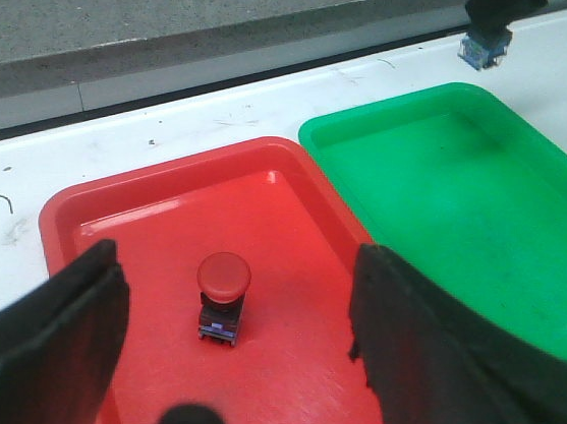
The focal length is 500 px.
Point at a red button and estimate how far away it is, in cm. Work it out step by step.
Location: (223, 271)
Edges: (206, 258), (242, 294)
Span in the image = sqrt((242 - 206)^2 + (294 - 258)^2) = 51 px
True span ≈ 3.6 cm
Depth = focal length * true span / span in the image = 500 * 3.6 / 51 = 35.3 cm
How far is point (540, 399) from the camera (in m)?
0.06
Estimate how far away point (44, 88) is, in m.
0.51
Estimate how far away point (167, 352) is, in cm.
38.2
